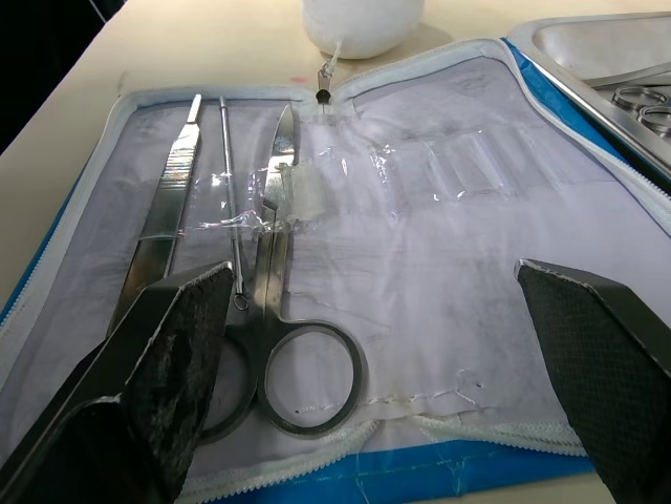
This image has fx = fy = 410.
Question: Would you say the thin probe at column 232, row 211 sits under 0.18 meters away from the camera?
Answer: yes

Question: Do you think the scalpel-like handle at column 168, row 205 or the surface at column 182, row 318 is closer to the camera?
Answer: I'd say the surface at column 182, row 318.

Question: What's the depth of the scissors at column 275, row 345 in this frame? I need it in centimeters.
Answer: The camera is 9.2 centimeters from the scissors at column 275, row 345.

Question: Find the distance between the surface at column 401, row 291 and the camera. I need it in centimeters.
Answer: That's 10.2 centimeters.

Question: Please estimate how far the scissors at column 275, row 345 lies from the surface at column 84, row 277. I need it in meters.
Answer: About 0.052 meters.

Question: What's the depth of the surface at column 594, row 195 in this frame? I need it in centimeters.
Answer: The surface at column 594, row 195 sits about 12.0 centimeters away.

